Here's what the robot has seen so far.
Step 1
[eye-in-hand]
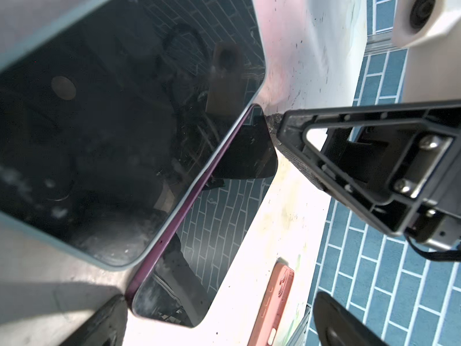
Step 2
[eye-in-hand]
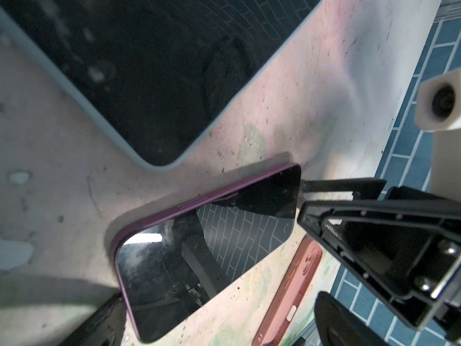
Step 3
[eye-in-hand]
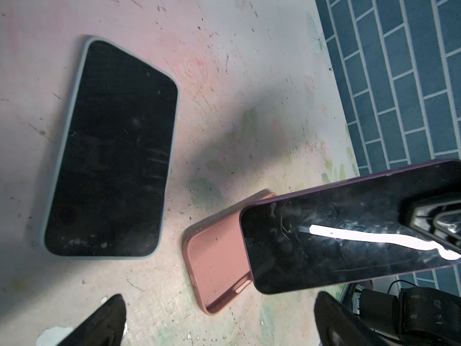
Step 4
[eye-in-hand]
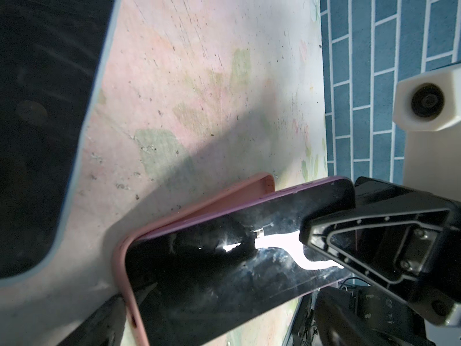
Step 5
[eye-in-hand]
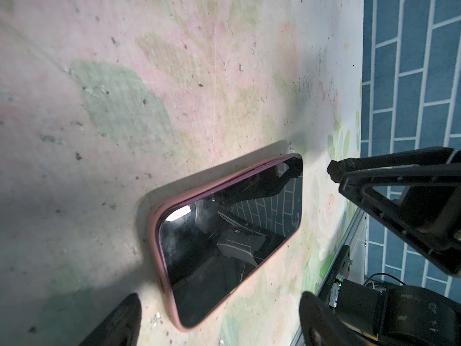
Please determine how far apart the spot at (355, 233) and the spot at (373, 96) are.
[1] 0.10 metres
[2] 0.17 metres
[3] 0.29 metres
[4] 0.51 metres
3
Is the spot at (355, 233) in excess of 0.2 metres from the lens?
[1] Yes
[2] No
1
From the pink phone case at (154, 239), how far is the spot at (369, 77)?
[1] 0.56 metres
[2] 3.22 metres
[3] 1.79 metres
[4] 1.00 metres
1
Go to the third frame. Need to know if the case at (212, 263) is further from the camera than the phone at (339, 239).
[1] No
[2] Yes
2
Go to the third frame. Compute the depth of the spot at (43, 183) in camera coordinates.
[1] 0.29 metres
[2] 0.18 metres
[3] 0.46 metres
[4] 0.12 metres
4
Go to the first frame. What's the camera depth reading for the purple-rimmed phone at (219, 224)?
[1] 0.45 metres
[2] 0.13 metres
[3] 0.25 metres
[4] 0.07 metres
2
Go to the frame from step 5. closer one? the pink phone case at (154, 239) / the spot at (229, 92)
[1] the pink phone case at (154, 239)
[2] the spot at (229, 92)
1
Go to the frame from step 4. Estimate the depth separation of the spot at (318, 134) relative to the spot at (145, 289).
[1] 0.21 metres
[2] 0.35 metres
2
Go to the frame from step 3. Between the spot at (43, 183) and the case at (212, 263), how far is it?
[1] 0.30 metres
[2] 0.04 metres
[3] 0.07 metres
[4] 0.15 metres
4
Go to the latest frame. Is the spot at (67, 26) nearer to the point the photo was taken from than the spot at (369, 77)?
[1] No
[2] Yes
2
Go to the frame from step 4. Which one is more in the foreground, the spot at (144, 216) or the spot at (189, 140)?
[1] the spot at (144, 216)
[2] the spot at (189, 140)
1
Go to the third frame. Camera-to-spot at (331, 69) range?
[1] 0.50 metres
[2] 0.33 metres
1
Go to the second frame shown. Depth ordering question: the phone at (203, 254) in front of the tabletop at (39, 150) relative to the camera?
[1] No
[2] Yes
1
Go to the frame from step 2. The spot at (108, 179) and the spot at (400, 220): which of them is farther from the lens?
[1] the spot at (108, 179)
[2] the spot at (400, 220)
2
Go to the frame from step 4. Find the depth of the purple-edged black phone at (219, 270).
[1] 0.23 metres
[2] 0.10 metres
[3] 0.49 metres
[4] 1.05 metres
2
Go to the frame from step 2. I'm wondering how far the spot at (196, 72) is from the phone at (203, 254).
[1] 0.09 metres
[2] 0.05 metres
1
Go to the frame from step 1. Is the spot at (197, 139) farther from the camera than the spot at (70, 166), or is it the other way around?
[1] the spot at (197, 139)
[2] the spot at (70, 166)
1
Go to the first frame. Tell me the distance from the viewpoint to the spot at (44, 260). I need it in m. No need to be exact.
0.06 metres
